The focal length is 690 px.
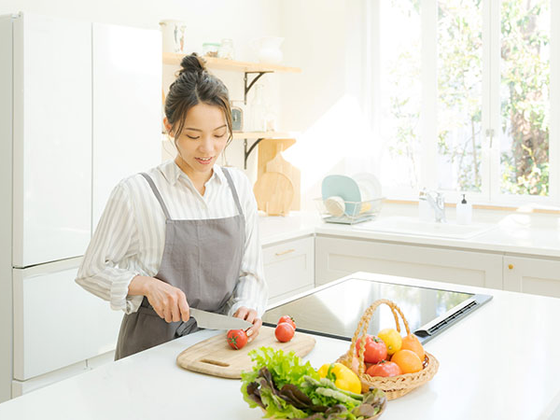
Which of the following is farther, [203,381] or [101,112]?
[101,112]

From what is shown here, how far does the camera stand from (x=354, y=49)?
437 cm

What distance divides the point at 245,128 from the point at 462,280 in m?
1.62

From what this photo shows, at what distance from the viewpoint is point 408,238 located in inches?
137

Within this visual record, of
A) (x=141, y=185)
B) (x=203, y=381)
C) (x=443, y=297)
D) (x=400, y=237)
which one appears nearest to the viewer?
(x=203, y=381)

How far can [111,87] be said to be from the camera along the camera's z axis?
2.70 metres

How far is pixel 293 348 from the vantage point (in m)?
1.68

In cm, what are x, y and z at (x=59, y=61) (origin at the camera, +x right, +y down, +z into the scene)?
(-79, -54, 249)

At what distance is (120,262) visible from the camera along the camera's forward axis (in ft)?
6.11

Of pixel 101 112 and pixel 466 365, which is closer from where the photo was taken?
pixel 466 365

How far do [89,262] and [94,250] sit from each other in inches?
1.3

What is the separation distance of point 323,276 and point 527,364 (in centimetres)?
221

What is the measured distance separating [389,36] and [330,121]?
2.11 ft

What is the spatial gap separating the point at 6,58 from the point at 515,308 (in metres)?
1.88

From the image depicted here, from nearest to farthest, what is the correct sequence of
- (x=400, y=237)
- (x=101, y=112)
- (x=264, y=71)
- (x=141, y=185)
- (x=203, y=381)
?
1. (x=203, y=381)
2. (x=141, y=185)
3. (x=101, y=112)
4. (x=400, y=237)
5. (x=264, y=71)

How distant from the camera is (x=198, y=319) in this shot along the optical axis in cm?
176

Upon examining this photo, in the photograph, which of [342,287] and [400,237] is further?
[400,237]

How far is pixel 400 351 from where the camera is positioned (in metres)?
1.46

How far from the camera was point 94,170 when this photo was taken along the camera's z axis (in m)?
2.65

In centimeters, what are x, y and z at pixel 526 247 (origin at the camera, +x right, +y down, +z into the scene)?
(112, 17, 316)

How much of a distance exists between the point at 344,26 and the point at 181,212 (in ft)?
9.11

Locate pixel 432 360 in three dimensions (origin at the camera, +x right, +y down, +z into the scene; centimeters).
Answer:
(33, 33, 150)

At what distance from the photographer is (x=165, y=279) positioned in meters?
1.85
